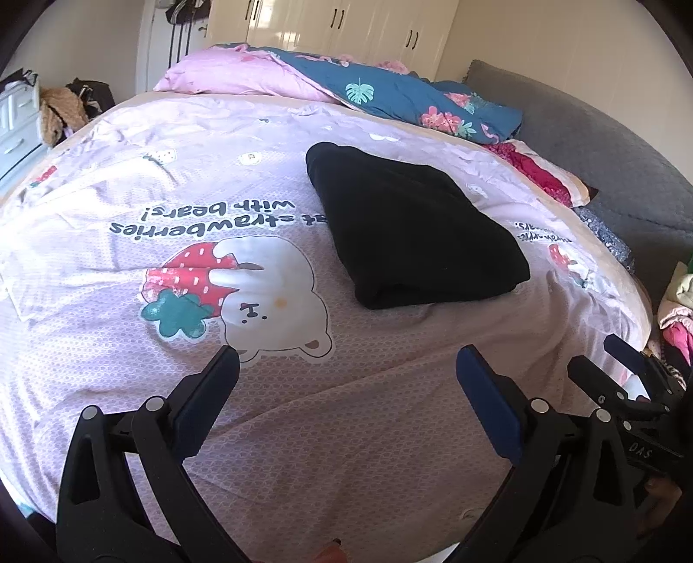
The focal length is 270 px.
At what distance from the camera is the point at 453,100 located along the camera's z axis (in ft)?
3.24

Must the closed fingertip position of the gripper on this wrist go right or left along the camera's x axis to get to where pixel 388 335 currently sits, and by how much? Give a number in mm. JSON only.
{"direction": "right", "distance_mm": 31}

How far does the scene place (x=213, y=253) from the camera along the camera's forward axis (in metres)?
0.22

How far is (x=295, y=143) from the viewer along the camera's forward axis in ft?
1.46

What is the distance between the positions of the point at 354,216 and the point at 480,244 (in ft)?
0.42

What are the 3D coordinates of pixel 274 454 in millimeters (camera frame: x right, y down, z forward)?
(-39, 97, 118)

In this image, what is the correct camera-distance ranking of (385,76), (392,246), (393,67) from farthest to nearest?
1. (393,67)
2. (385,76)
3. (392,246)

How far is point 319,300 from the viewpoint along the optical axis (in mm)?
207

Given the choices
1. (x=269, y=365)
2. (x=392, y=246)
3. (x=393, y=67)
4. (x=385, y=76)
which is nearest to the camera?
(x=269, y=365)

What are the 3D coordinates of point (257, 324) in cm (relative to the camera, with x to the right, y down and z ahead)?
(-6.2, 3.3, 17.7)

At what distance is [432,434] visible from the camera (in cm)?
13.9

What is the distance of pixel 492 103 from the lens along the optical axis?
110.2 centimetres

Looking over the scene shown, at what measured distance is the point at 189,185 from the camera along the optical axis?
28.2cm

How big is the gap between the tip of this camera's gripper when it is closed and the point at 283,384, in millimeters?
50

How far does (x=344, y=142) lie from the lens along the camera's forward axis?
0.51 meters

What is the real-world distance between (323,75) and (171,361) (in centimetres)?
113.2

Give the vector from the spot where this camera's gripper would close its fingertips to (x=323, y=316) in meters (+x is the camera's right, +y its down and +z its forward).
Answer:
(-0.016, -0.005, 0.063)

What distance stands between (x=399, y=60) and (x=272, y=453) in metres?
3.09

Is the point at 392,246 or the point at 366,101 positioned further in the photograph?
the point at 366,101

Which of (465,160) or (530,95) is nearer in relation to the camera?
(465,160)

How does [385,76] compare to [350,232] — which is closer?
[350,232]

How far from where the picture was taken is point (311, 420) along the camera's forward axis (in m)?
0.13

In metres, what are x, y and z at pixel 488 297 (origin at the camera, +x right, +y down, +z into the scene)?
(0.145, 0.022, 0.245)

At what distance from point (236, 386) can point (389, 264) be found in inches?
5.36

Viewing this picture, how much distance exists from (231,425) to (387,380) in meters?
0.10

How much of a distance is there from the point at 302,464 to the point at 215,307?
12.4cm

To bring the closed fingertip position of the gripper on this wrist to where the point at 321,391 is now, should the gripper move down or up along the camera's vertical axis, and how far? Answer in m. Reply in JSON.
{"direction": "down", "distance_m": 0.032}
